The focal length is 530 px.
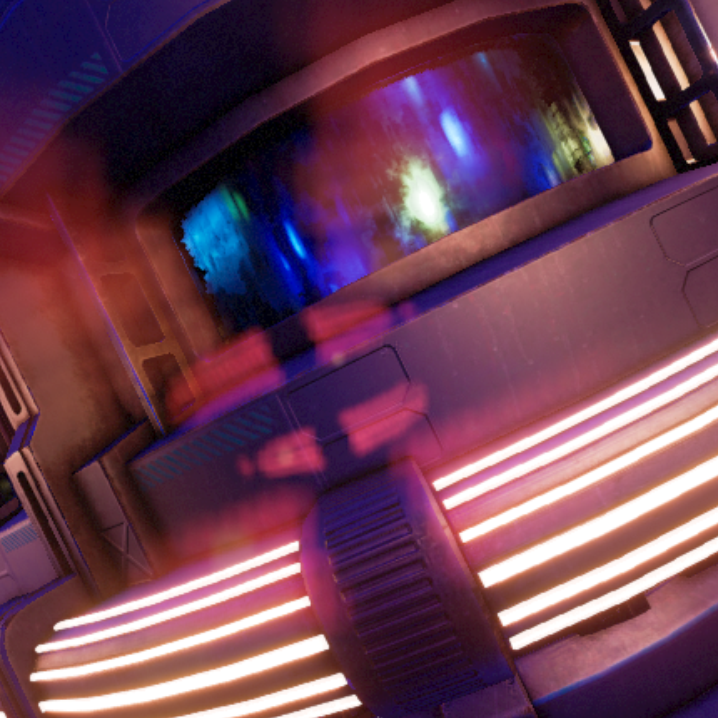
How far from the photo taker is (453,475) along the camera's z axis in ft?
6.91

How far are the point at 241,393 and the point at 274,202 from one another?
1213 millimetres

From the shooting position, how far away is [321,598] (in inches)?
72.0

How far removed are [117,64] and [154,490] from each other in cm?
219

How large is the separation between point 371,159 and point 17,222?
6.92 ft

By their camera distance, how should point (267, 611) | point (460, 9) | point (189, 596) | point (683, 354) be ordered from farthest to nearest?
1. point (460, 9)
2. point (683, 354)
3. point (189, 596)
4. point (267, 611)

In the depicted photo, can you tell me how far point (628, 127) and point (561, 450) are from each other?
274 cm

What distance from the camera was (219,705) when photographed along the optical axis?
6.68 ft

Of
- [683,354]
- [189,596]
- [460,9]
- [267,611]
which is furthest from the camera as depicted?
[460,9]

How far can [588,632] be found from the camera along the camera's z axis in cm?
267

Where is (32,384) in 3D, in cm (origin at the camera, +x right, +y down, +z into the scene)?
(-198, 16, 308)

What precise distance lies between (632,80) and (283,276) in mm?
2606

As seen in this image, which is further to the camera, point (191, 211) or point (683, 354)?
point (191, 211)

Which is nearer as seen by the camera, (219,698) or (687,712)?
(219,698)

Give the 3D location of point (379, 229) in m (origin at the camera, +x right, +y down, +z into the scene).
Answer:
(0.11, -0.75, 3.24)

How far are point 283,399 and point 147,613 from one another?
1152 mm

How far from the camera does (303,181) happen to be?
3.26m

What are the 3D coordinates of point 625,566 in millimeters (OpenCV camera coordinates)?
(920, 733, 1894)

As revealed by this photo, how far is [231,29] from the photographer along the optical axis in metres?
2.68

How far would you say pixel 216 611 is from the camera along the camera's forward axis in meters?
2.05

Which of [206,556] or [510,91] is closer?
[206,556]

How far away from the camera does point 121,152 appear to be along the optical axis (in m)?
3.02

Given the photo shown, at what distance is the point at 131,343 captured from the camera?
305cm
